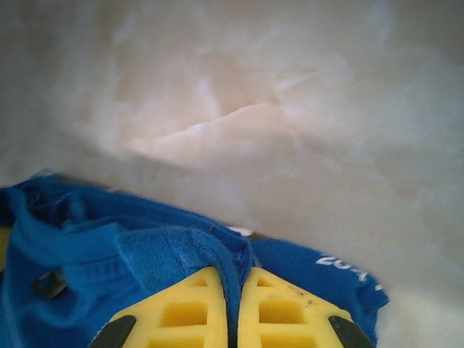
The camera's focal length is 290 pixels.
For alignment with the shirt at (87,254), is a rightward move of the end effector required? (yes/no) no
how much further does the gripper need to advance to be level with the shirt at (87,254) 0.04 m
